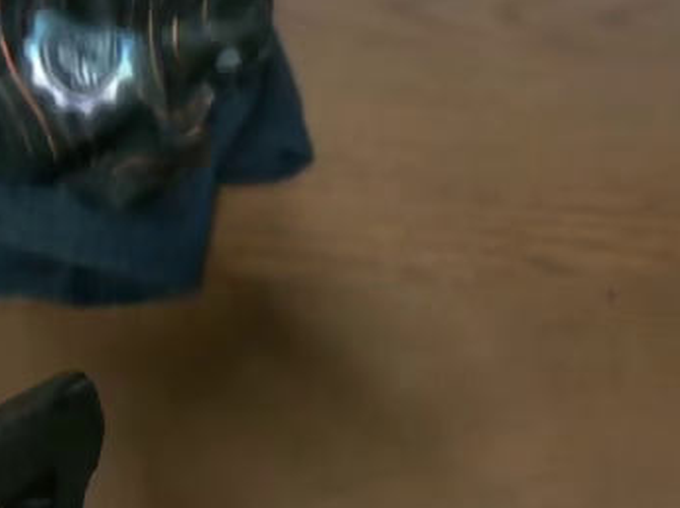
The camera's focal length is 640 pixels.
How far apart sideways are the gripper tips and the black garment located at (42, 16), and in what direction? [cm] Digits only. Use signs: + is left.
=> +16.2
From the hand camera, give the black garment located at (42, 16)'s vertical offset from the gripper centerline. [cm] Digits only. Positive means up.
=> +1.1
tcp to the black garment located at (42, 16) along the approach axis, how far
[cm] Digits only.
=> 21.5
